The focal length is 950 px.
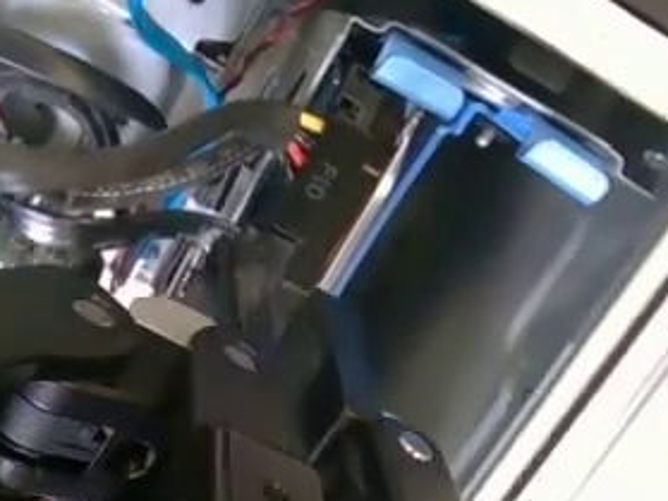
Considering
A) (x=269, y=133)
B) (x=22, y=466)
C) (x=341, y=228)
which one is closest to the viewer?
(x=22, y=466)

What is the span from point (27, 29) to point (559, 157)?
0.649 ft

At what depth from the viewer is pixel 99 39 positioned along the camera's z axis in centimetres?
30.9

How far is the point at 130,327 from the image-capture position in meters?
0.117

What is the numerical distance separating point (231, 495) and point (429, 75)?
10.0cm

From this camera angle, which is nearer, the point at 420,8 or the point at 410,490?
the point at 410,490

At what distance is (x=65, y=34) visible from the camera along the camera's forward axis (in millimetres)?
308

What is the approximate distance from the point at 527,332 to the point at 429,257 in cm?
9.0

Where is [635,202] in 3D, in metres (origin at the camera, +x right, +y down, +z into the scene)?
(0.058, -0.009, 0.191)

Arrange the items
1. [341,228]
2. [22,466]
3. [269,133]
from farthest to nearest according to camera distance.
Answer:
[341,228] > [269,133] > [22,466]

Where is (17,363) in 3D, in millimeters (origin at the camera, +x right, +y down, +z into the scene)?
(-34, 12, 97)

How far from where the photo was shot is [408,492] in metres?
0.112

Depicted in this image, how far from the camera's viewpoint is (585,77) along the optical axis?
178 millimetres

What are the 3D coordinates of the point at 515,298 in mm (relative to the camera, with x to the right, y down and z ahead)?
(42, 12, 227)

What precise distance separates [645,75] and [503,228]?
0.094m

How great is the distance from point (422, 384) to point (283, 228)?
0.088m

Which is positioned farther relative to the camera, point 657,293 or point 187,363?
point 657,293

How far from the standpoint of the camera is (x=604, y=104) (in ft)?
0.597

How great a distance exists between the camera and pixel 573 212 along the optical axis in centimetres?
22.1

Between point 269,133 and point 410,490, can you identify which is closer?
point 410,490

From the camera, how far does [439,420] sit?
0.230m

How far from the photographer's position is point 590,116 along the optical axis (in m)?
0.183

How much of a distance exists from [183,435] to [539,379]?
10.6 centimetres
